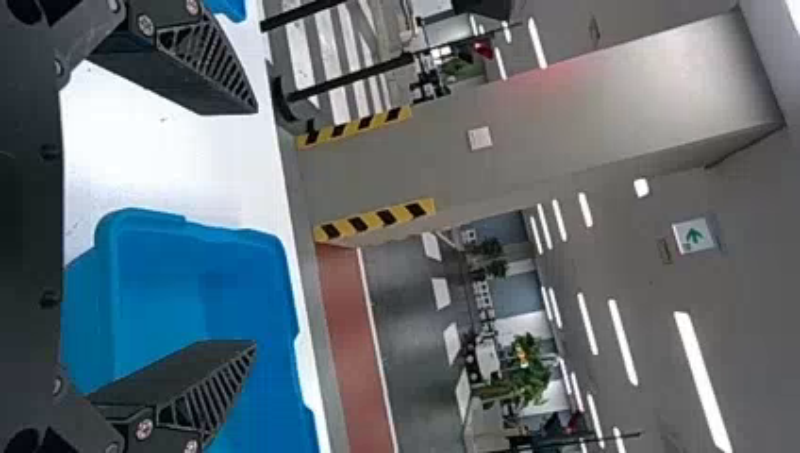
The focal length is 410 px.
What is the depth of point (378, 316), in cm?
363.7
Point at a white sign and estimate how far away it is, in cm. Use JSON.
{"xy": [695, 234], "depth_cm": 297.7}
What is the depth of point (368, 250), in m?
3.854
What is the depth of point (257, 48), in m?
0.737
